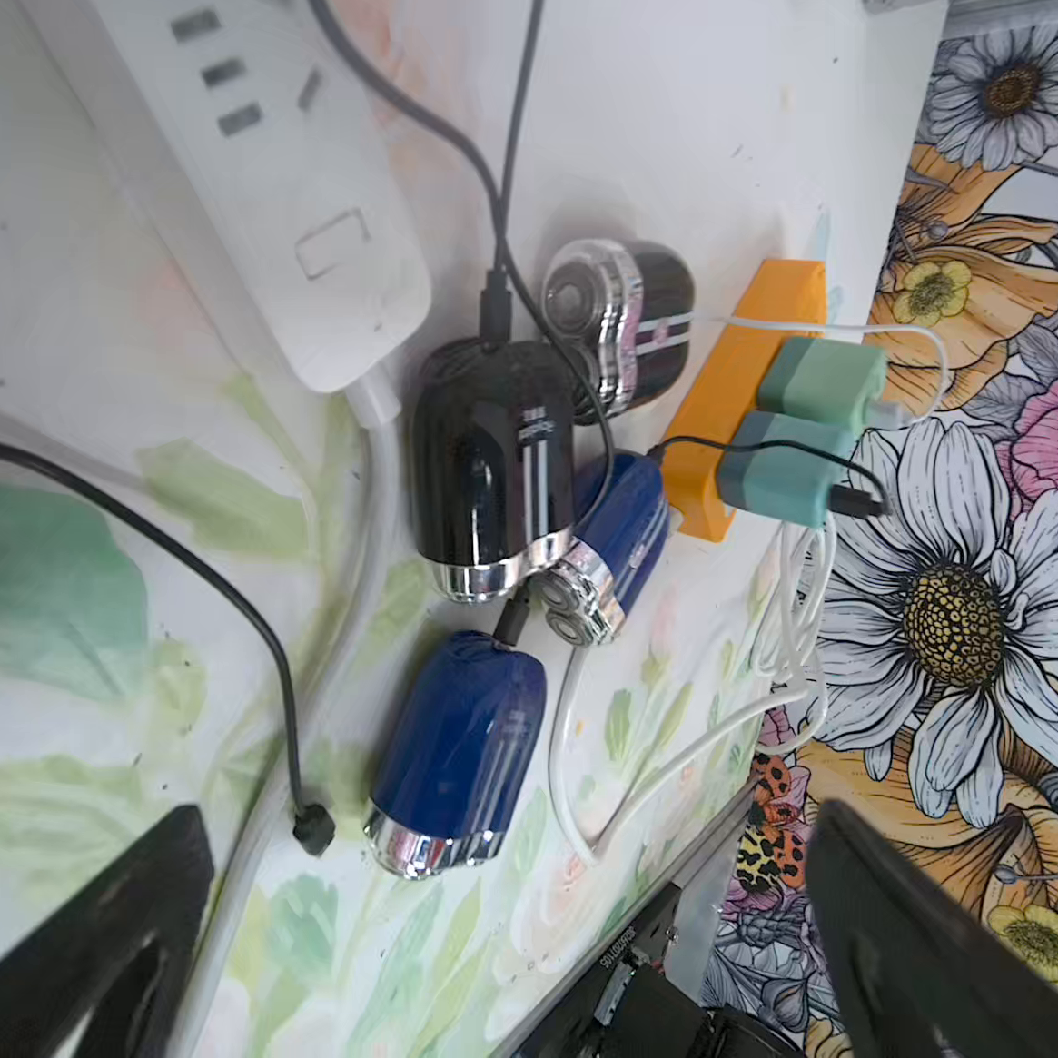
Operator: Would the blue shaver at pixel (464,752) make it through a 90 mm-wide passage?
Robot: yes
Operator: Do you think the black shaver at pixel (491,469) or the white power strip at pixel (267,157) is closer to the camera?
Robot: the white power strip
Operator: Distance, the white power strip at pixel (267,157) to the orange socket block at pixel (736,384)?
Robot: ~25.0 cm
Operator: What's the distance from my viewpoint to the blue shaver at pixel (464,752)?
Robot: ~19.0 cm
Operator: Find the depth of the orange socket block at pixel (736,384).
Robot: ~30.4 cm
